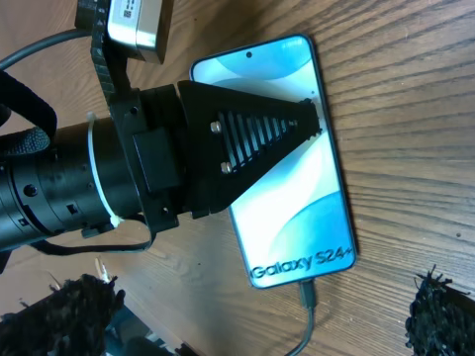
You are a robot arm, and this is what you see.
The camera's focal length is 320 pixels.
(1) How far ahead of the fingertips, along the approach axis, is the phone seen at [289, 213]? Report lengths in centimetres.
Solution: roughly 11.1 cm
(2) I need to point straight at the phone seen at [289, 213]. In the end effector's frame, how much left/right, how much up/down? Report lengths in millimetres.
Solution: right by 15 mm and down by 39 mm
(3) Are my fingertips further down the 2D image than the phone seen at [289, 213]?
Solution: yes
